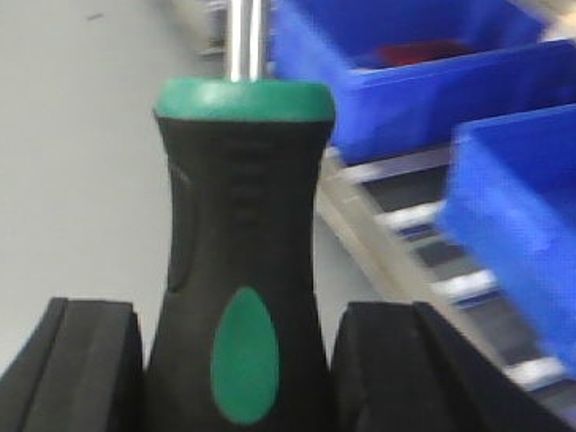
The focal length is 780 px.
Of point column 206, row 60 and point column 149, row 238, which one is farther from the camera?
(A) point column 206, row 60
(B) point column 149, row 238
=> A
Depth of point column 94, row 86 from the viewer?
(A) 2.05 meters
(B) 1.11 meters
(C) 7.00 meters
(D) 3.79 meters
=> A
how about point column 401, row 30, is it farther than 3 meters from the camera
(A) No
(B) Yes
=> A
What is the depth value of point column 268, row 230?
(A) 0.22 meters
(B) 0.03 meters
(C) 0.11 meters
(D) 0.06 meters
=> C
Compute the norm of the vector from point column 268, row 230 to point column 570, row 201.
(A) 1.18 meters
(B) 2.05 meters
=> A
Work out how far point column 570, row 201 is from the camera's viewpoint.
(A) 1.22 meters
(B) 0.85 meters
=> A
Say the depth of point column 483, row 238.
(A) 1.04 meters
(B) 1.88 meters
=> A
